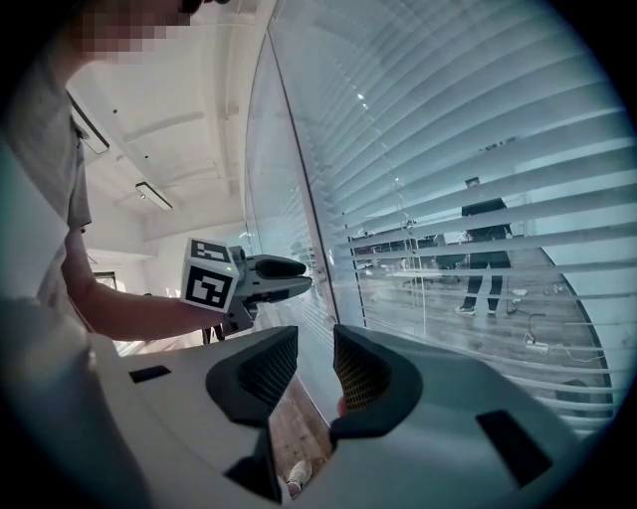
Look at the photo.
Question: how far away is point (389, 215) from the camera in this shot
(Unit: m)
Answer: 0.172

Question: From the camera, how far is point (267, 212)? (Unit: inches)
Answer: 31.6

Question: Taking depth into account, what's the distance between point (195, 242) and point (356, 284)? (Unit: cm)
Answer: 26.2

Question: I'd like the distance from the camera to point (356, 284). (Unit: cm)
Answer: 25.4

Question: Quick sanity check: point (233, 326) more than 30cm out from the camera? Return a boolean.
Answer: false

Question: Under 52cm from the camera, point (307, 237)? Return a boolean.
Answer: true

